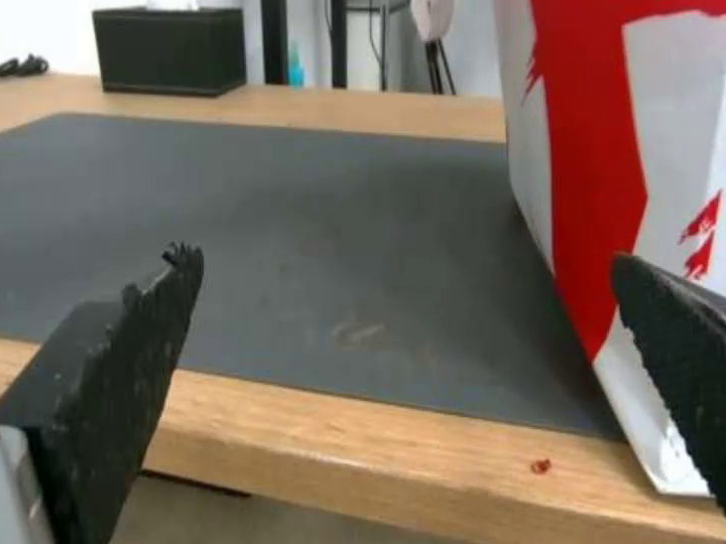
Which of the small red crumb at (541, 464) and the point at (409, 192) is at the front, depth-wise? The small red crumb at (541, 464).
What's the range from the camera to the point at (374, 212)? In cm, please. ~41.7 cm.
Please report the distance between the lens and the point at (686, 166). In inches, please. ~6.9 in.
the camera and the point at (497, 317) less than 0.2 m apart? No.
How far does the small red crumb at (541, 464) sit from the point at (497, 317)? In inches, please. ~3.5 in.
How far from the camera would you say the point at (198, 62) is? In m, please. ~0.755 m.
